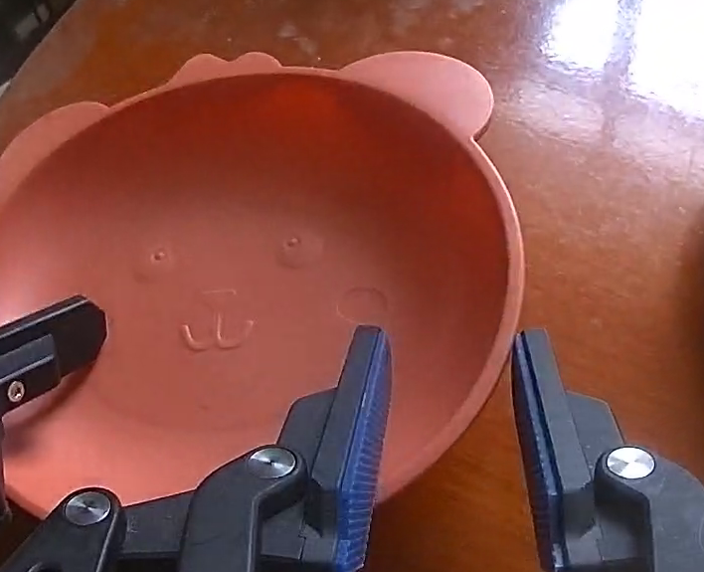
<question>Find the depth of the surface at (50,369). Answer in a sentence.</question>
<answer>The surface at (50,369) sits 14.3 cm from the camera.</answer>
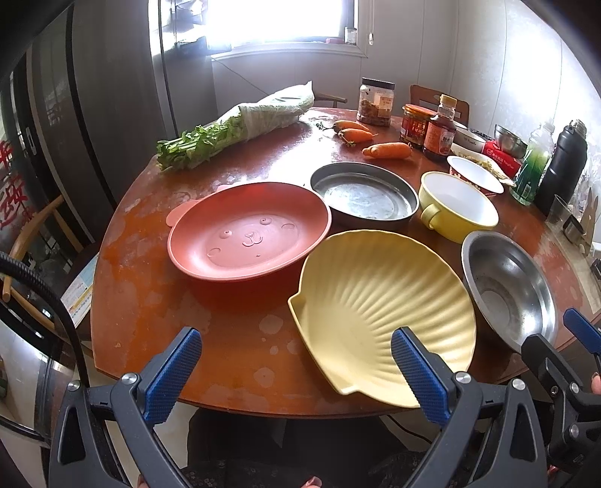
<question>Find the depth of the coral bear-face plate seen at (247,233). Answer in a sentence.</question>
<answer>The coral bear-face plate seen at (247,233) sits 23.1 cm from the camera.</answer>
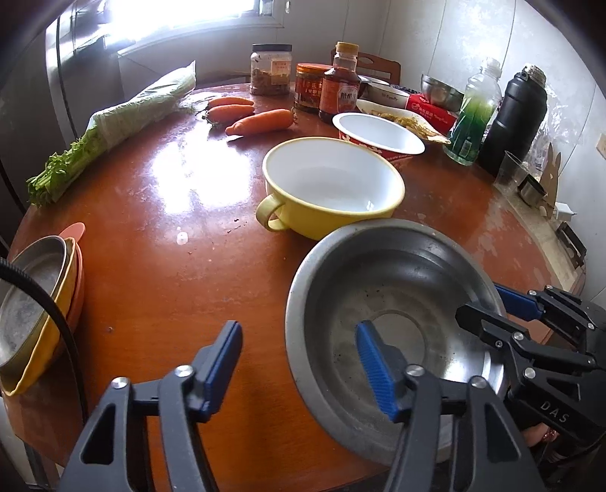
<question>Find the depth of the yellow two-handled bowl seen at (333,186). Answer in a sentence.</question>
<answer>The yellow two-handled bowl seen at (333,186) sits 21.4 cm from the camera.</answer>
